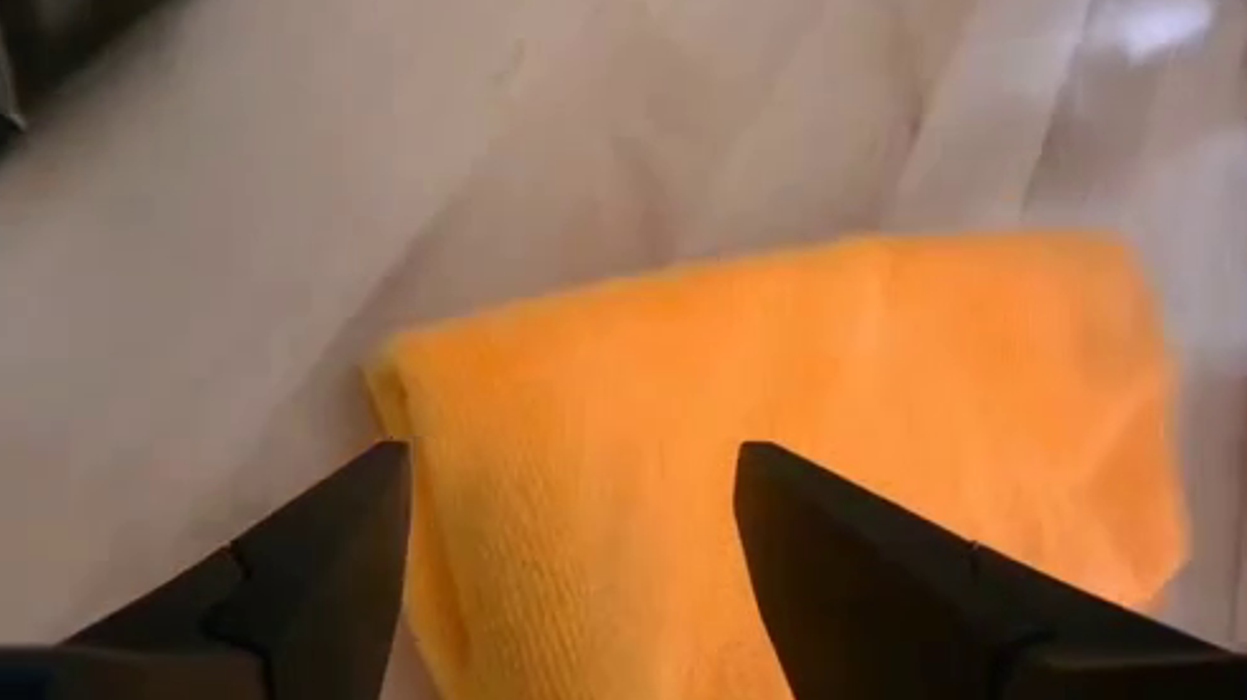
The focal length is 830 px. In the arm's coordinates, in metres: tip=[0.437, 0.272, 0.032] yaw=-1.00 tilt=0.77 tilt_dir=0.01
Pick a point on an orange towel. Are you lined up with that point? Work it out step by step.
Orange towel: at (946, 363)
Where the gripper would land if it went straight down: (490, 491)
Gap right in the image ≈ 0.120 m
Gap up in the image ≈ 0.035 m
Image right, in the arm's axes = (cos(yaw), sin(yaw)) = (cos(-1.00), sin(-1.00)) = (0.540, -0.841)
Image up, in the arm's axes = (-sin(yaw), cos(yaw)) = (0.841, 0.540)
Move = gap right · image right + gap up · image up = 0.120 · (0.540, -0.841) + 0.035 · (0.841, 0.540) = (0.094, -0.082) m
Goal = tip + move = (0.437, 0.272) + (0.094, -0.082) = (0.531, 0.190) m
Distance to move = √(0.094² + (-0.082)²) = 0.125 m
Lined up (within 0.02 m)? 0.125 ≥ 0.02, so no
